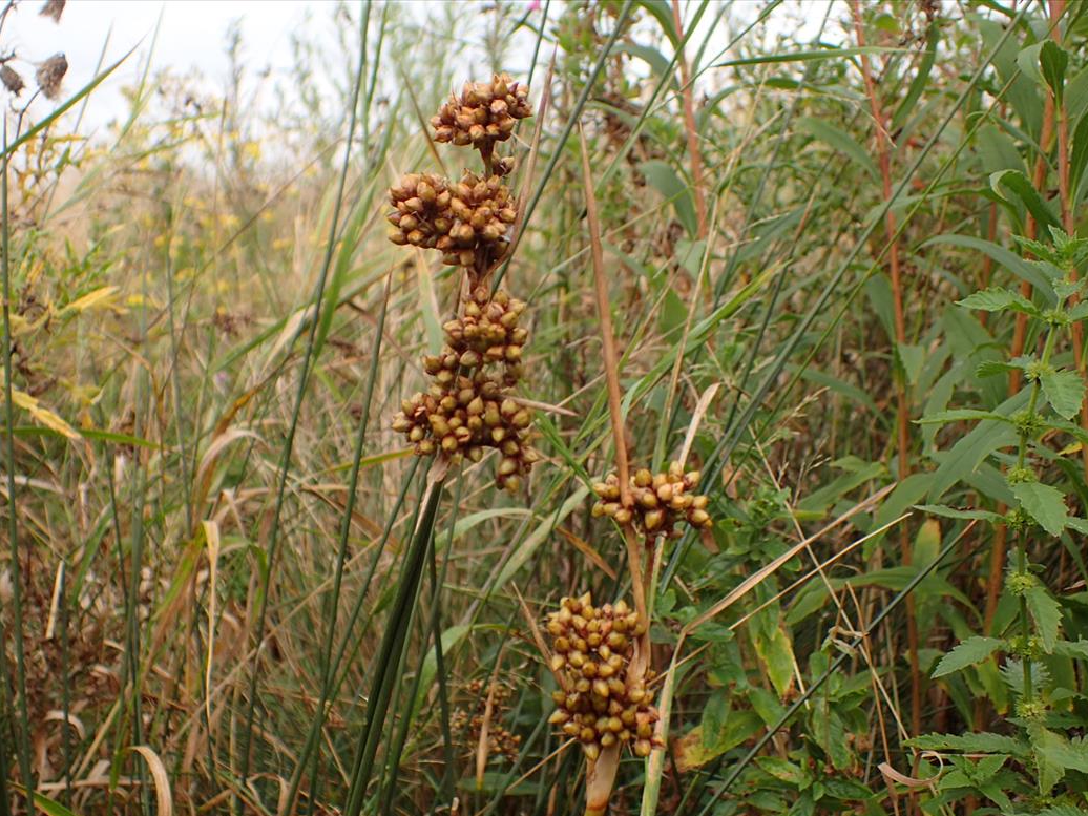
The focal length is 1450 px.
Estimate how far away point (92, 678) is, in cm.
54.5
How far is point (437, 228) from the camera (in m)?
0.310
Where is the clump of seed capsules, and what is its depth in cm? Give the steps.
Pixel: (483, 313)
Edges: (467, 86), (472, 460)
Span in the image = √((472 − 467)² + (460 − 86)²) = 374 px
Real span ≈ 8.0 cm
Distance = focal length × real span / span in the image = 1450 × 8.0 / 374 = 31.0 cm
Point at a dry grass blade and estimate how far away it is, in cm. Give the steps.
Pixel: (606, 323)
Edges: (580, 124), (644, 600)
Span in the image = √((644 − 580)² + (600 − 124)²) = 480 px
Real span ≈ 10.7 cm
Distance = focal length × real span / span in the image = 1450 × 10.7 / 480 = 32.3 cm
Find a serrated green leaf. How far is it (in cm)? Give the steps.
Pixel: (970, 744)
Edges: (906, 740), (1026, 746)
Span in the image = √((1026 − 906)² + (746 − 740)²) = 120 px
Real span ≈ 3.2 cm
Distance = focal length × real span / span in the image = 1450 × 3.2 / 120 = 38.7 cm
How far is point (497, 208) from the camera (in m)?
0.308
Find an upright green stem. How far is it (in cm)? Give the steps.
Pixel: (1025, 530)
Edges: (1025, 701), (1059, 300)
Span in the image = √((1059 − 1025)² + (701 − 300)²) = 402 px
Real span ≈ 10.8 cm
Distance = focal length × real span / span in the image = 1450 × 10.8 / 402 = 39.0 cm
